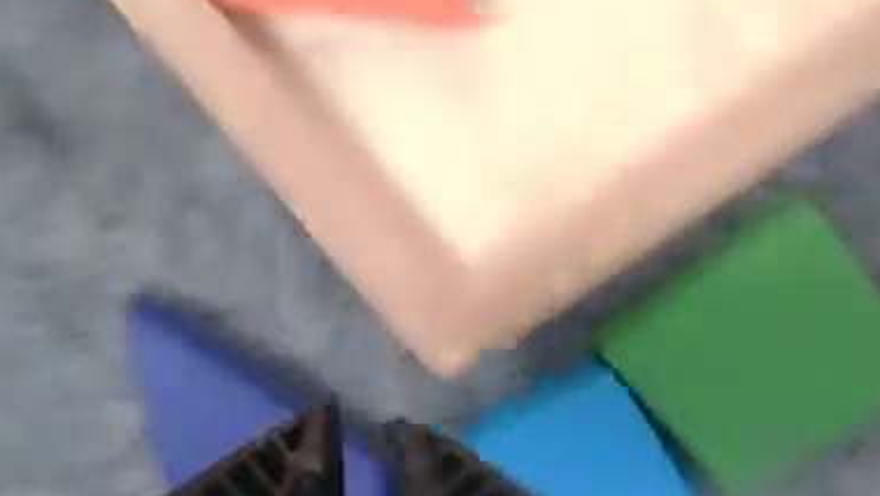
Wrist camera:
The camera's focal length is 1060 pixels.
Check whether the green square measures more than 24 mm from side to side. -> yes
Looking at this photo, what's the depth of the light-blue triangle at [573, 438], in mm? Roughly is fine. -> 160
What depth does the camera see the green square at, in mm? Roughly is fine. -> 156
